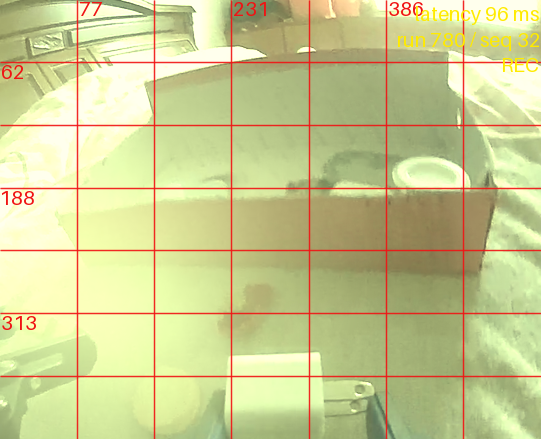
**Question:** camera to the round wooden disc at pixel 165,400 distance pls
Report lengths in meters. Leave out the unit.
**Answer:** 0.142

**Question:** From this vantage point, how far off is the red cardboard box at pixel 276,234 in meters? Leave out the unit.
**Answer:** 0.196

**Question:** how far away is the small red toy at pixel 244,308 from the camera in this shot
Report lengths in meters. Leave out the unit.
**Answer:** 0.176

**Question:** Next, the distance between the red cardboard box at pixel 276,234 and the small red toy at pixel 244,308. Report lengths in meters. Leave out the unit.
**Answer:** 0.043

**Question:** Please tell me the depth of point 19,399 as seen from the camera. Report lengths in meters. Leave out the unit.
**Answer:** 0.092

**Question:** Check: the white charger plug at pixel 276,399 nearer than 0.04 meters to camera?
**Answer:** No

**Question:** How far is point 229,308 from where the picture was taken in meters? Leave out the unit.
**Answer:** 0.176

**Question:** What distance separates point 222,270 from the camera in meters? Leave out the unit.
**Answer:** 0.220

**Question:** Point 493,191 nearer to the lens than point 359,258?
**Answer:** Yes

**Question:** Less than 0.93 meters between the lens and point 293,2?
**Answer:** No

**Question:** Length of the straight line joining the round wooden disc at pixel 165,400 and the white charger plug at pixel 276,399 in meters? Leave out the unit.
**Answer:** 0.072

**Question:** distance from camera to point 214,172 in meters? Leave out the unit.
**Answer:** 0.330

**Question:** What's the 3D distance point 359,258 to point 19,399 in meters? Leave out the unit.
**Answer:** 0.168

